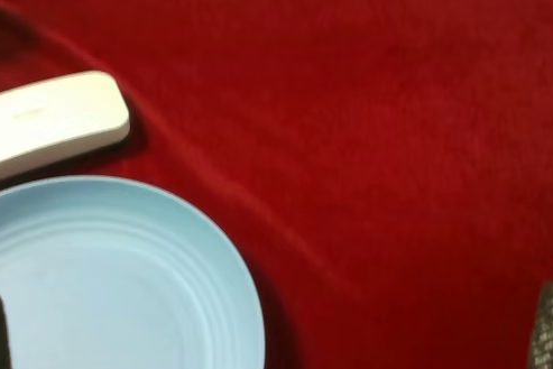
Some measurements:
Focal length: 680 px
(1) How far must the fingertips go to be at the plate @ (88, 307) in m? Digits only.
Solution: 0.300
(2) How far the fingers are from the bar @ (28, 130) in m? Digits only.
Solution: 0.364
